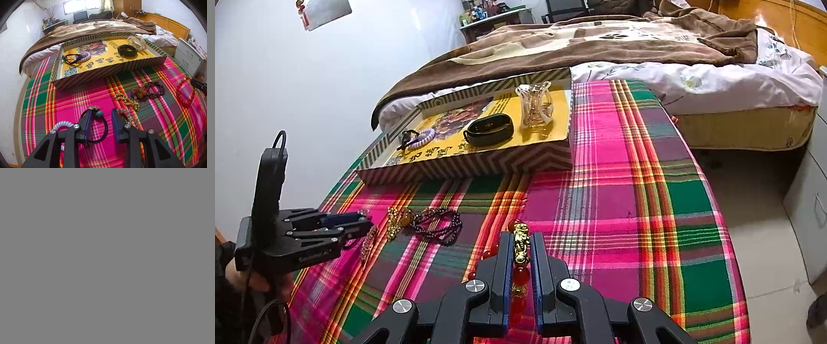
| the spot at (53,133) depth (from camera) | 0.060 m. |
| the shallow striped box located at (103,72) distance from lens | 0.156 m. |
| line length the spot at (82,108) to the spot at (45,114) | 0.086 m. |
